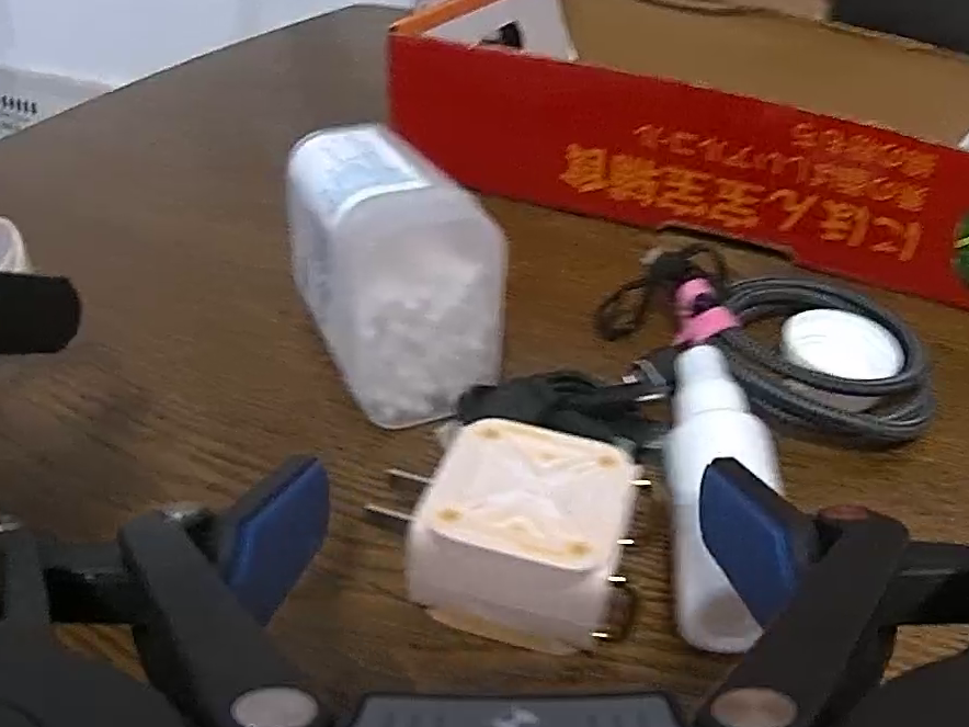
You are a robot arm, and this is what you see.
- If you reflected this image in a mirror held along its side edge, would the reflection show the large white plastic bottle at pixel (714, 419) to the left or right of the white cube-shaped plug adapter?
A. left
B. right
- A
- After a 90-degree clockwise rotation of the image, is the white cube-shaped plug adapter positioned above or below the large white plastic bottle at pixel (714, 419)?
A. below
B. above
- B
